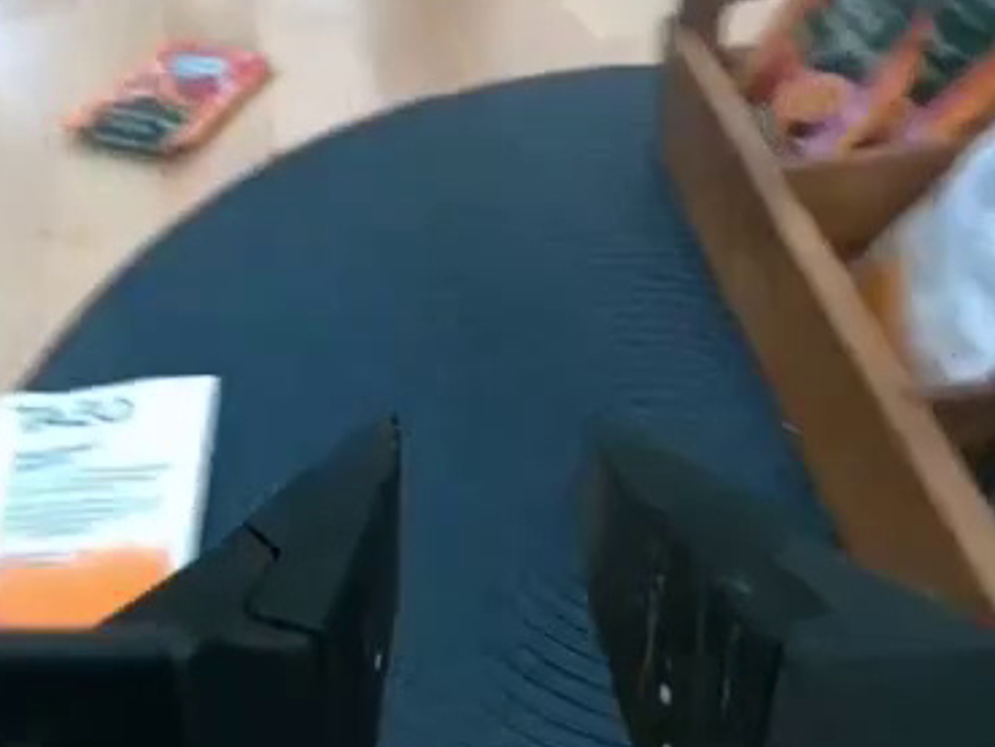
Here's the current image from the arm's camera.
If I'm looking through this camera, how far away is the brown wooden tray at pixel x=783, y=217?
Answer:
Somewhere near 9 inches.
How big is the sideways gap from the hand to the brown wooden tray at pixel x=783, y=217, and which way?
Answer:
It comes to 3 inches to the right.
